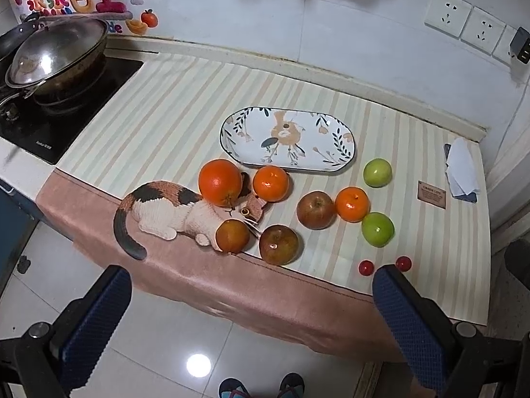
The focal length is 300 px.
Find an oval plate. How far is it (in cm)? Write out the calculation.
Position in the image: (257, 137)
Endpoints: (220, 133), (354, 145)
Apparent size = sqrt((354 - 220)**2 + (145 - 133)**2) = 135 px
Actual size ~ 27.8 cm
Distance from the camera = focal length * actual size / apparent size = 300 * 27.8 / 135 = 61.8 cm
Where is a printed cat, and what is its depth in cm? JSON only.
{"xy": [166, 209], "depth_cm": 52.7}
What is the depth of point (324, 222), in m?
0.476
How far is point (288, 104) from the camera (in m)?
0.679
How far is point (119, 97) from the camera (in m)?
0.699
